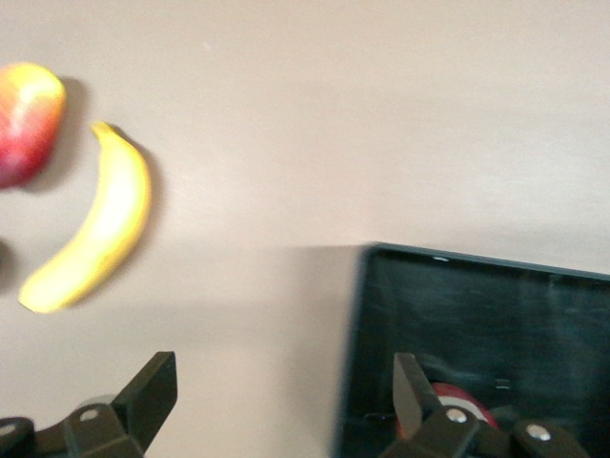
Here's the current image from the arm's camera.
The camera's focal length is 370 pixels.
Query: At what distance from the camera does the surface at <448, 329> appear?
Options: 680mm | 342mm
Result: 342mm
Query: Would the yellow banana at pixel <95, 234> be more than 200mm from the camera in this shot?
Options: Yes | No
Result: Yes
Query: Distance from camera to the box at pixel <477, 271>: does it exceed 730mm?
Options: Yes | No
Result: No
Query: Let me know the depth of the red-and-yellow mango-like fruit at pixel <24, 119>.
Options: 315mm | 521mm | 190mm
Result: 315mm
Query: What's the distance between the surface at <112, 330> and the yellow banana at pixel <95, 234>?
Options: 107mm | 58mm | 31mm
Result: 107mm
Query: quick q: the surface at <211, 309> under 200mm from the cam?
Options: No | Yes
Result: No
